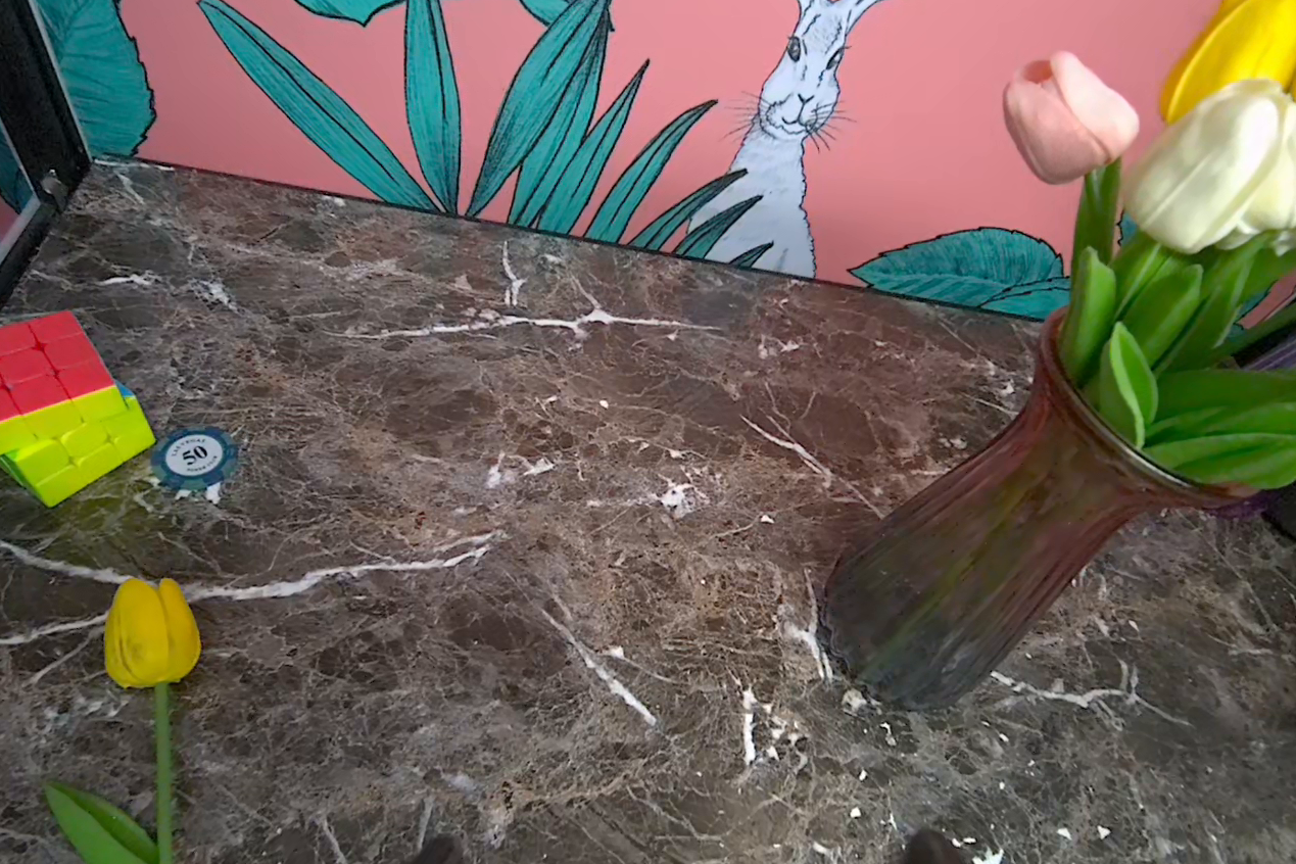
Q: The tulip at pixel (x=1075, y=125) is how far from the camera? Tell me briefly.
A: The distance between the lens and the tulip at pixel (x=1075, y=125) is 237 mm.
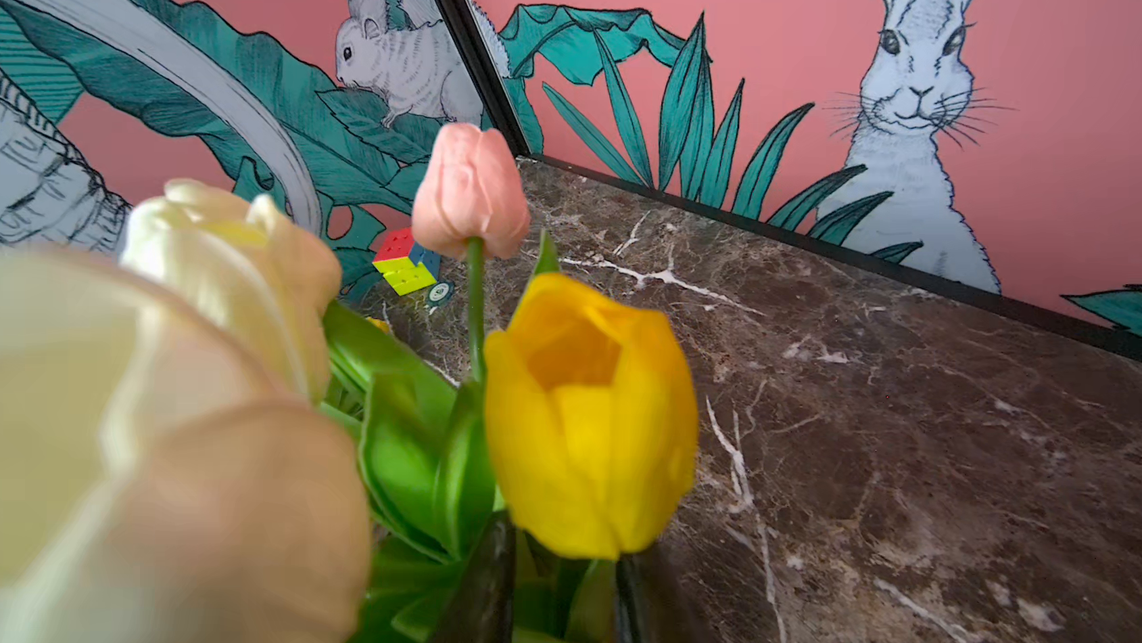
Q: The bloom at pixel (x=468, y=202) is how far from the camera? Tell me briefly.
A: The distance between the lens and the bloom at pixel (x=468, y=202) is 126 mm.
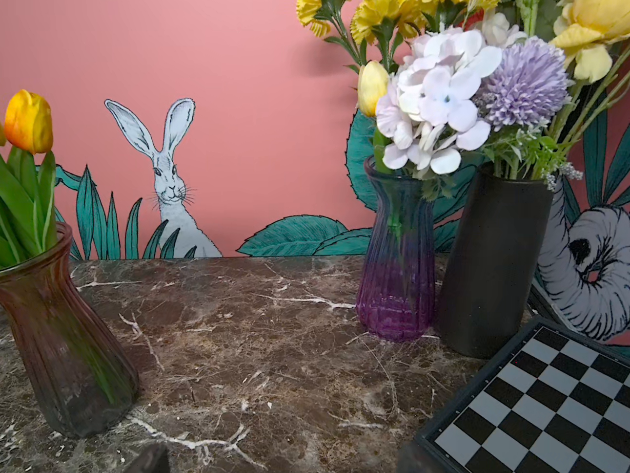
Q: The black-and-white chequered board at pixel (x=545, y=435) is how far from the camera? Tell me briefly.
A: The distance between the lens and the black-and-white chequered board at pixel (x=545, y=435) is 300 mm.
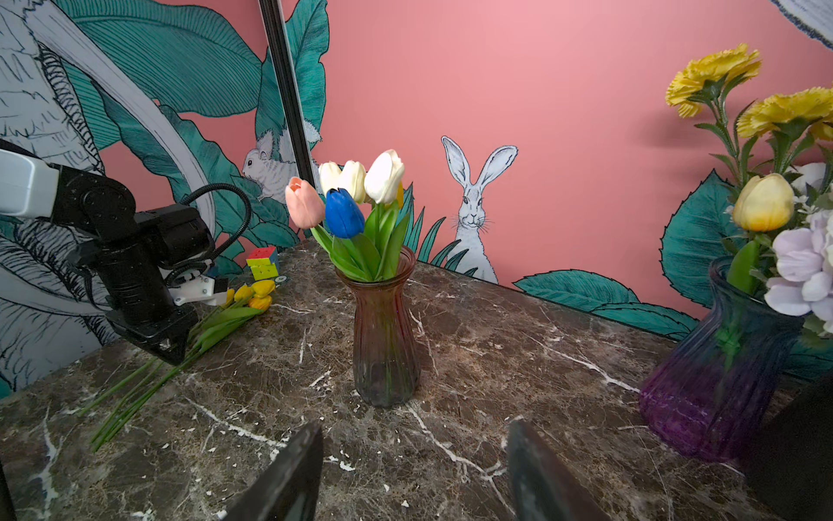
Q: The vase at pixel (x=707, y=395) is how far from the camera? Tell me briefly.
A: The distance between the lens and the vase at pixel (x=707, y=395) is 336 mm.
